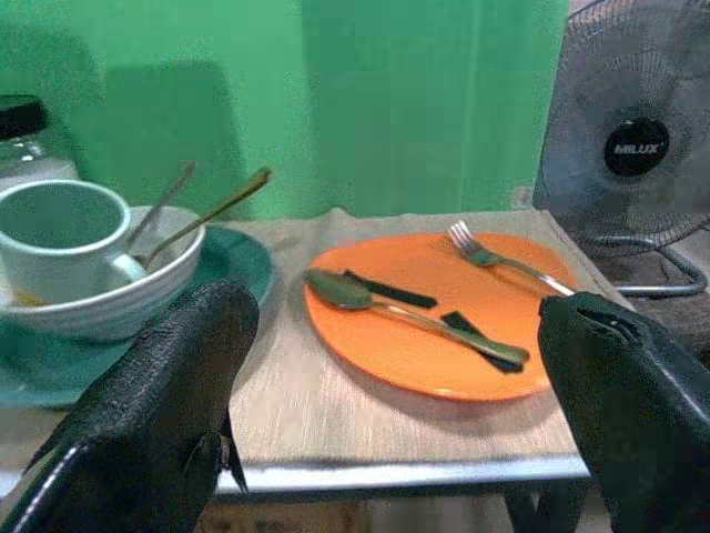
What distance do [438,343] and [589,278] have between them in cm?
16.8

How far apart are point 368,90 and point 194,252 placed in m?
0.25

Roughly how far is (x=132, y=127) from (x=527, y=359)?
43.7 cm

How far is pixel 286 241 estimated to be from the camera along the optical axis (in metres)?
0.48

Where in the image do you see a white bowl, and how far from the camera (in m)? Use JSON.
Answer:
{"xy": [111, 300], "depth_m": 0.287}

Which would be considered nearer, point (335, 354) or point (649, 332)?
point (649, 332)

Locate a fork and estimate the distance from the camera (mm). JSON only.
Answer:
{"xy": [505, 261], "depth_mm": 405}

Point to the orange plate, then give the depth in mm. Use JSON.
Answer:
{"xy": [406, 353], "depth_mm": 316}

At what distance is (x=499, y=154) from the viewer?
0.50m

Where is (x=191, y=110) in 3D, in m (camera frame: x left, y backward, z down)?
(0.172, -0.463, -0.163)

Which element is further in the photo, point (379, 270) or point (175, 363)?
point (379, 270)

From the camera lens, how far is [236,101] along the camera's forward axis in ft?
1.51

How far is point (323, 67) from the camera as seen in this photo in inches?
17.58

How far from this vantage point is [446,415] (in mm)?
277

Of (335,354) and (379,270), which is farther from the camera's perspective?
(379,270)

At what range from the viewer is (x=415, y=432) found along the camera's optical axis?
0.879ft

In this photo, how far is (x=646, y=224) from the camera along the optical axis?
848 mm

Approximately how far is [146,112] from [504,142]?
37.4cm

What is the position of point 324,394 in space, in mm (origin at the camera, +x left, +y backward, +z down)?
(23, -296, 81)

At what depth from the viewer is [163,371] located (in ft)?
0.21

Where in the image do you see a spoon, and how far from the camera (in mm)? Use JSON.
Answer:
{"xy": [383, 308], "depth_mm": 363}

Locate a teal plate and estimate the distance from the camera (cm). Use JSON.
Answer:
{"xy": [250, 261], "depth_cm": 39.1}

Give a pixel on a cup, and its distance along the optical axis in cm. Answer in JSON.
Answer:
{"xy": [56, 239], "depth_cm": 32.5}
